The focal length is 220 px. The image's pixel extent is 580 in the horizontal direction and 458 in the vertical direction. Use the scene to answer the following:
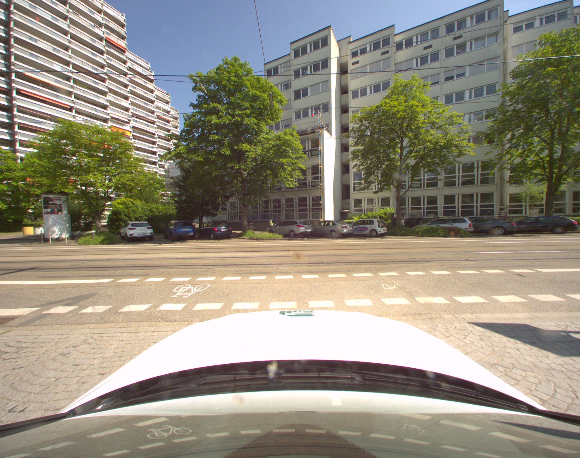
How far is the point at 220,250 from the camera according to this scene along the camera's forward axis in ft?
36.2

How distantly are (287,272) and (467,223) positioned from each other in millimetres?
17372

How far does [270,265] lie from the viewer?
725 centimetres

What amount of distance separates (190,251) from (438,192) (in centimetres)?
2939

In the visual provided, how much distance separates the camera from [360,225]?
58.9 feet

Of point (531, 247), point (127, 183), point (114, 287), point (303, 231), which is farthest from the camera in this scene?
point (127, 183)

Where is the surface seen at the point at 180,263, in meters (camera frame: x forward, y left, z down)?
(7.88, 4.11, 1.27)

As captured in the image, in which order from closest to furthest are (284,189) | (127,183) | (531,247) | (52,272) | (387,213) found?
(52,272) < (531,247) < (127,183) < (387,213) < (284,189)

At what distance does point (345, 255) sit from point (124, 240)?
1947cm

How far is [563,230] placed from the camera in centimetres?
1635

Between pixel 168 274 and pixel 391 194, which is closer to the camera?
pixel 168 274

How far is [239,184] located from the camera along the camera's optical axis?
18.1 m

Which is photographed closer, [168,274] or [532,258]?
[168,274]

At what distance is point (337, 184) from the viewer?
3041cm

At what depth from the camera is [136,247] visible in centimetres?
1328

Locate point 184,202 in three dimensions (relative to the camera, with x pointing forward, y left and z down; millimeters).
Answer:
(22081, 11096, -2484)

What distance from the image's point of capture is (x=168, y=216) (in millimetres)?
23971

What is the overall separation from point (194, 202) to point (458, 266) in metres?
21.7

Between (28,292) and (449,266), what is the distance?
11105 mm

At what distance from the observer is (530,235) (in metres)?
15.7

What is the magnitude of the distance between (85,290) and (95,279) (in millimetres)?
1277

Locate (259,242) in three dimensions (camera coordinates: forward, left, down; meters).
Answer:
(15.51, 2.49, 1.01)

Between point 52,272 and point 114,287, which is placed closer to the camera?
point 114,287
